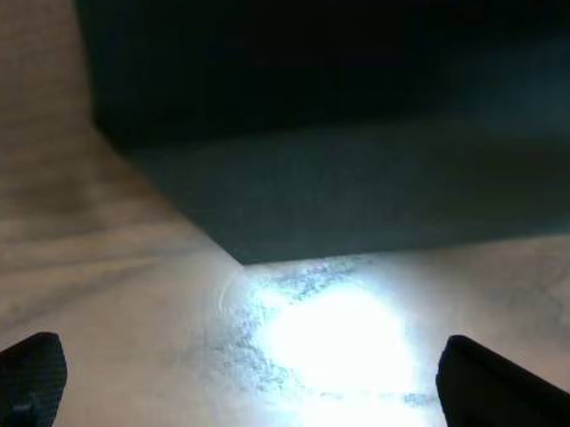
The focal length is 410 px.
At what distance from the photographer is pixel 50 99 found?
0.378ft

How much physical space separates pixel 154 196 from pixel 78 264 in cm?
3.6

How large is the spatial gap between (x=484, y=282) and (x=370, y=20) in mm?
85

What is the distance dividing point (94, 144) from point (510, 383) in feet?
0.388

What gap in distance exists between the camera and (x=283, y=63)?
0.114 m

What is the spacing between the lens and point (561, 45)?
0.114 m

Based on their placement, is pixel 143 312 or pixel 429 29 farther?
pixel 143 312

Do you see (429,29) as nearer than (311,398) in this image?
Yes

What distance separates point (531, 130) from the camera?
12.0 cm

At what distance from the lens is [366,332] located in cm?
13.5

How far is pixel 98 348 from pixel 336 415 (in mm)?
86

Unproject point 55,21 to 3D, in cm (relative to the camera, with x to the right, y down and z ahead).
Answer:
(-6.6, -5.5, 11.0)

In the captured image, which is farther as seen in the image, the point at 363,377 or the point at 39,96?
the point at 363,377

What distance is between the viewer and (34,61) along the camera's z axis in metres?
0.113

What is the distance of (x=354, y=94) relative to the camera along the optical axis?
11.6cm

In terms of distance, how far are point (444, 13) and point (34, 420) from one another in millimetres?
140

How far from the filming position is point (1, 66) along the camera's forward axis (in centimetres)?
11.3

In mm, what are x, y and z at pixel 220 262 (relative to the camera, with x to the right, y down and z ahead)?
(-21, 16, 129)

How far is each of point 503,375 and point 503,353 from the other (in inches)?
2.80

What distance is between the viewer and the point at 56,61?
0.370ft

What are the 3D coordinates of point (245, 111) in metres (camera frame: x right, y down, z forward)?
(-0.012, -0.030, 0.117)
